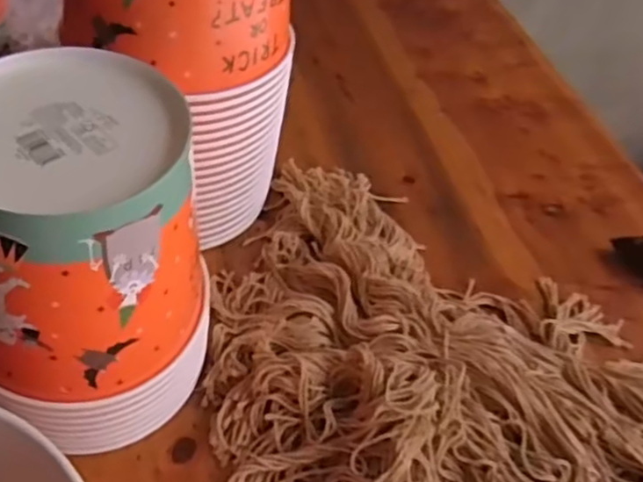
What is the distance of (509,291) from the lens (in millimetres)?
553

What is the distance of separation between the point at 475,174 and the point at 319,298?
227 mm

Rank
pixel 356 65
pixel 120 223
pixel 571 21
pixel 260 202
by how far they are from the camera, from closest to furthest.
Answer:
pixel 120 223 < pixel 260 202 < pixel 356 65 < pixel 571 21

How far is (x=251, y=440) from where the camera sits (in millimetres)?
424

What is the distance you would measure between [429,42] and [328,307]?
1.355 ft

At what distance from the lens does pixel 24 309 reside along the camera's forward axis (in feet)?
1.024

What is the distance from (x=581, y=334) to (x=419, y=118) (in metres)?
0.247

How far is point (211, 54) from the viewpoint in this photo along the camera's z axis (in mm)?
406

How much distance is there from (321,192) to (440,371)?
0.603 ft

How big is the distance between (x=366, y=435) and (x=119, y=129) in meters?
0.219

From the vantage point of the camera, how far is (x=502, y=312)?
53.4 cm

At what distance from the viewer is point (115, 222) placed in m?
0.296

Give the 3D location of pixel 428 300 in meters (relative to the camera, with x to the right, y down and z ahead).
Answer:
(0.064, 0.038, 0.484)

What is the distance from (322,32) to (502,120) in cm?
20.8

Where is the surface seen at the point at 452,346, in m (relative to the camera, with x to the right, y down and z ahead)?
(0.074, 0.063, 0.454)

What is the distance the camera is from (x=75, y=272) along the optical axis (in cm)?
30.2

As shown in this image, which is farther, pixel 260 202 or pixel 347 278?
pixel 260 202

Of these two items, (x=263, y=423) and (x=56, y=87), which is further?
(x=263, y=423)

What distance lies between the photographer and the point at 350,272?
1.632ft

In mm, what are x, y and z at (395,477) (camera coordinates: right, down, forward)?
(34, 123, 390)

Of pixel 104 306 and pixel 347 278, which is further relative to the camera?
pixel 347 278

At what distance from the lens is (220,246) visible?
0.531m

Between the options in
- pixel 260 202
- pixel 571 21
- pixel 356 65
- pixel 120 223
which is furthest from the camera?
pixel 571 21
